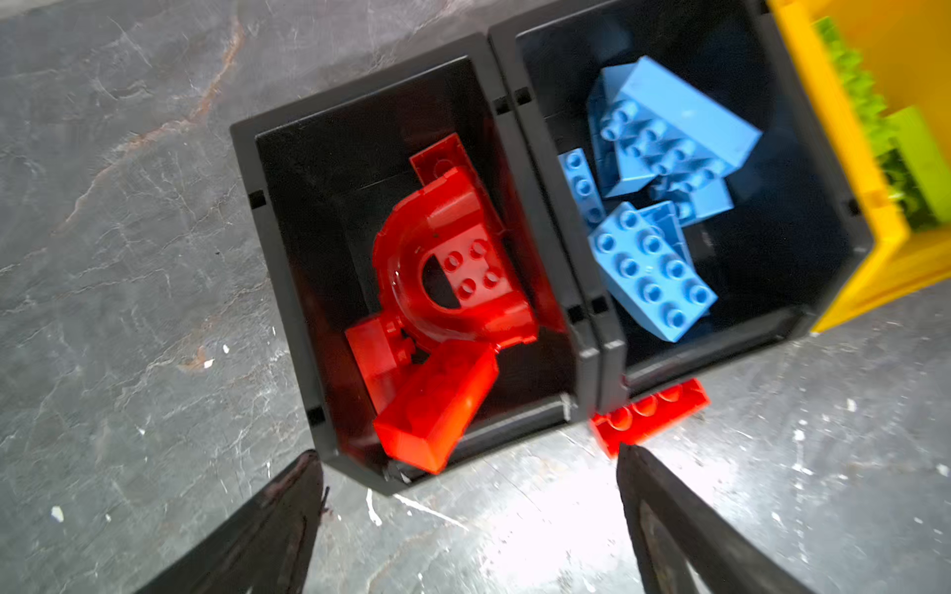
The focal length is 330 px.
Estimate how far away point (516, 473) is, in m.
0.207
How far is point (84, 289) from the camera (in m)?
0.225
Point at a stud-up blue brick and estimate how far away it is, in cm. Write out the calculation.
Location: (649, 277)
Edge pixels: (598, 225), (692, 324)
Apparent span = sqrt((692 - 598)^2 + (324 - 225)^2) = 137 px
Physical span ≈ 6.4 cm
Distance from the camera = focal length * physical span / apparent span = 330 * 6.4 / 137 = 15.4 cm
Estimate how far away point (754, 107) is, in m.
0.156
